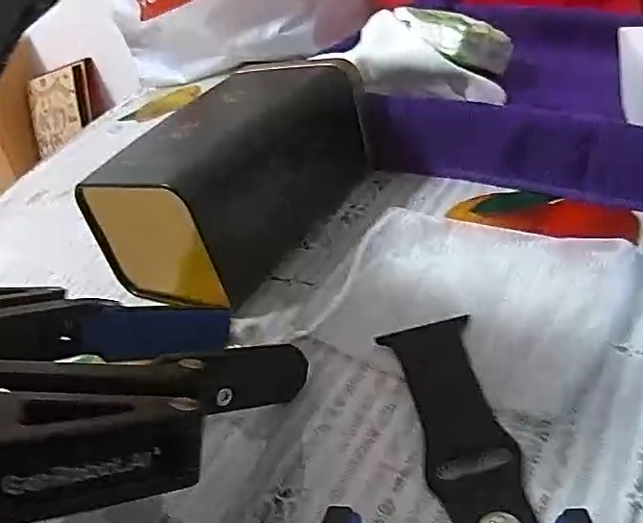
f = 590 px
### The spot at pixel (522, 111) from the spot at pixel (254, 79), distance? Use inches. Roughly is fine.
around 5 inches

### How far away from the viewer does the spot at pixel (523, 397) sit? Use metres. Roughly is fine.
around 0.17 metres

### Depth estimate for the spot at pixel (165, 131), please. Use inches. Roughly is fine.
around 10 inches

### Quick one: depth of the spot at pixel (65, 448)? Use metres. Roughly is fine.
around 0.10 metres

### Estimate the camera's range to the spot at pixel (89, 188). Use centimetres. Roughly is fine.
around 24 centimetres

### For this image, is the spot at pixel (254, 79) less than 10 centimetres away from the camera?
no

